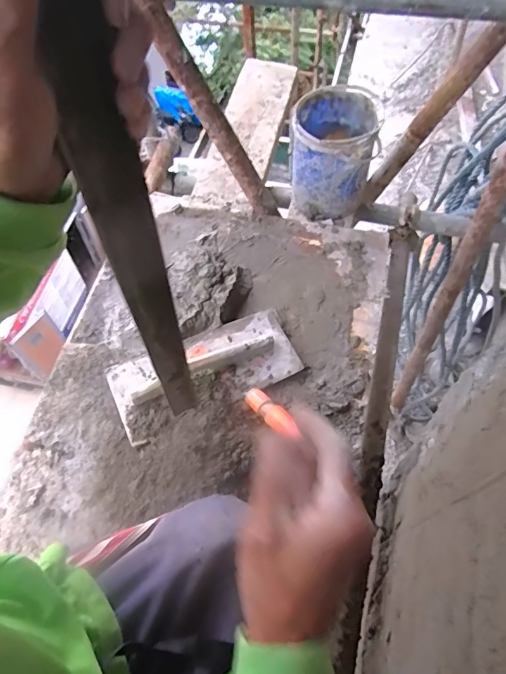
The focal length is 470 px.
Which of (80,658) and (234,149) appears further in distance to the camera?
(234,149)

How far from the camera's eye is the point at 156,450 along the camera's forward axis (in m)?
0.765

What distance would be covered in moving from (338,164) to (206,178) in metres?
0.355

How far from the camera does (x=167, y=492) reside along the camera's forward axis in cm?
72.7

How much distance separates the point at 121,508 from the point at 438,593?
1.604 feet

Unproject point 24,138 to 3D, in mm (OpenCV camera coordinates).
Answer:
(-94, -81, 203)

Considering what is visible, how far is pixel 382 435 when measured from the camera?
0.932 metres

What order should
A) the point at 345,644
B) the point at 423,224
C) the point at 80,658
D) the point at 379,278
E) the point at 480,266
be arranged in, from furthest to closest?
1. the point at 480,266
2. the point at 423,224
3. the point at 379,278
4. the point at 345,644
5. the point at 80,658

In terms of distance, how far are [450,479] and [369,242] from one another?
1.961ft

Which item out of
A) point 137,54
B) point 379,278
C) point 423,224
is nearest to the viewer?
point 137,54

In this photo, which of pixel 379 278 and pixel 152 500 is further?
pixel 379 278

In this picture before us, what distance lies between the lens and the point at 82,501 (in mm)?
755

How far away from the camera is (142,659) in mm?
421

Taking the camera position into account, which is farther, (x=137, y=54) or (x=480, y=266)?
(x=480, y=266)

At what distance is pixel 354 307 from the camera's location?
94.9cm

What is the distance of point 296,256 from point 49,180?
0.803 metres

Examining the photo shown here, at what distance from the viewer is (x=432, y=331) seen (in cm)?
130.0

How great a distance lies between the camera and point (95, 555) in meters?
0.490

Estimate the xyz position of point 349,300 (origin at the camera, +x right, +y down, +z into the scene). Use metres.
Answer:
(0.195, -0.072, 0.957)

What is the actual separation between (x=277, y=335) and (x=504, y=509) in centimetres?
54.4

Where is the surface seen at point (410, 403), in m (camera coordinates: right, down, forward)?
(0.575, 0.247, 1.690)

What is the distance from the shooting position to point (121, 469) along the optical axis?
77.1 centimetres

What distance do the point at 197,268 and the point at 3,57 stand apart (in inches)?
29.82
